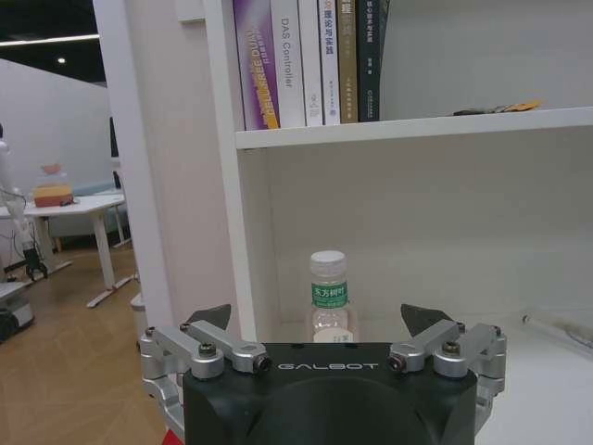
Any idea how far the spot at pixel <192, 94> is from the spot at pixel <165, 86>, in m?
Approx. 0.048 m

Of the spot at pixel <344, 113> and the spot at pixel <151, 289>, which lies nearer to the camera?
The spot at pixel <344, 113>

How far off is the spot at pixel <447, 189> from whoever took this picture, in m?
Approx. 0.624 m

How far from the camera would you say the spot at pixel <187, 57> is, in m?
Approx. 0.604 m

